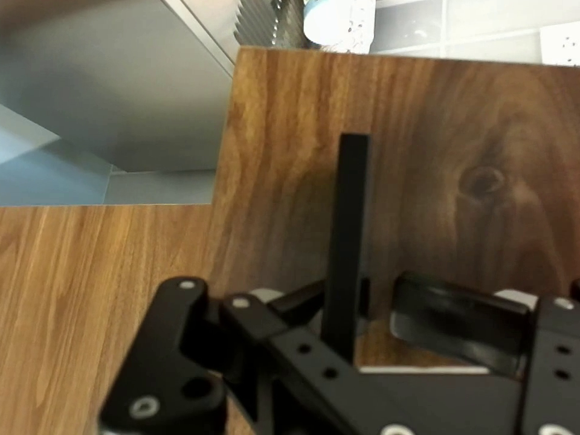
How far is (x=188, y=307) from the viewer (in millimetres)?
111

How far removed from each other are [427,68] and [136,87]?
0.479 meters

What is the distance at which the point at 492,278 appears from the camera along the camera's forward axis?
15.7 cm

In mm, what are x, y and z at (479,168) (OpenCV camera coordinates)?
(71, -18, 167)

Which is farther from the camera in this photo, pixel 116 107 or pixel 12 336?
pixel 116 107

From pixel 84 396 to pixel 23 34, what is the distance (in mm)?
383

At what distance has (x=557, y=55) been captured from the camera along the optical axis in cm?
65.5

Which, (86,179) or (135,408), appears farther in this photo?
(86,179)

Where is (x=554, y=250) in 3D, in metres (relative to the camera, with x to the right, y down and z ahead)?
(0.092, 0.011, 0.155)

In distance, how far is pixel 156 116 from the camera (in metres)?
0.650

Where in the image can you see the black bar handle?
[348, 230]

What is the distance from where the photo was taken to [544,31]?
67.5cm

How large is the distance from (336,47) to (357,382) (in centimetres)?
61.6

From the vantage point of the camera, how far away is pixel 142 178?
92.8 centimetres

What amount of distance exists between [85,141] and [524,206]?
0.773 m

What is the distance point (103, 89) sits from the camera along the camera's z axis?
0.587m

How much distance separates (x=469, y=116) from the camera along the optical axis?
0.174 m

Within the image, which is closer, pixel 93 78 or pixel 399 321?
pixel 399 321
